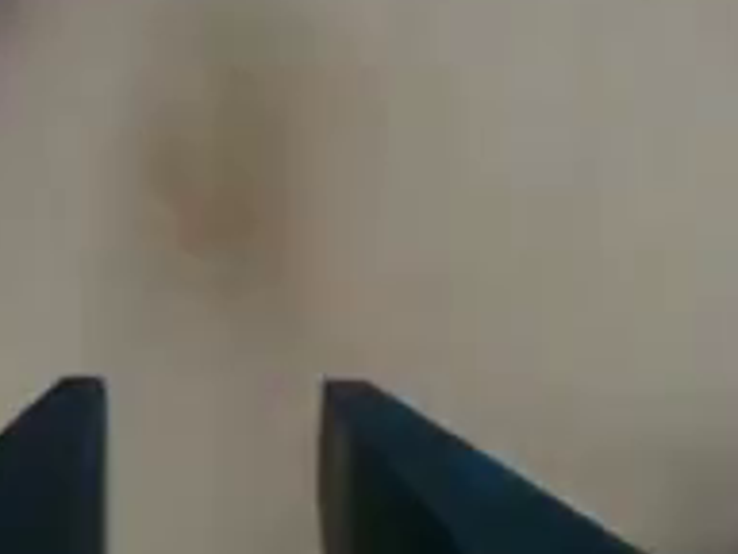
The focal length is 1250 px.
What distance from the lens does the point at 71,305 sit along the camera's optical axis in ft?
0.58

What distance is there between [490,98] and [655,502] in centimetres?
7.2

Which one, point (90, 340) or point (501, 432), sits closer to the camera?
point (90, 340)

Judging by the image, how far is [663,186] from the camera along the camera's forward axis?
0.20 metres

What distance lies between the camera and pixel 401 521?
0.277 ft

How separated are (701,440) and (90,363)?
9.8cm

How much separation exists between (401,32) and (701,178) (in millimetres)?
52

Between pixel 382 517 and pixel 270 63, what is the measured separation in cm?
10.1

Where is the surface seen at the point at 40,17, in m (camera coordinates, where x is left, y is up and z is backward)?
(0.045, 0.036, -0.165)

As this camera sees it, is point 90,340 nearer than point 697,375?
Yes

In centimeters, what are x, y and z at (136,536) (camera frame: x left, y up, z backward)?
(3.6, -4.0, -18.9)

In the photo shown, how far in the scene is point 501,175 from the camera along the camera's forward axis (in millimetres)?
191

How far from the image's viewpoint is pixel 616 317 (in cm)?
20.2

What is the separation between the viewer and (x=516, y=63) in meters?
0.19

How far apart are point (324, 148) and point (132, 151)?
0.091 ft

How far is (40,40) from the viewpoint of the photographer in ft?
0.54

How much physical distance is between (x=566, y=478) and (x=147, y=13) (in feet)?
0.32

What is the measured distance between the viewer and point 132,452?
186 mm

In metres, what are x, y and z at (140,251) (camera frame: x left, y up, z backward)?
(0.033, 0.004, -0.178)

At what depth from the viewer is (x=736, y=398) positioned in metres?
0.21
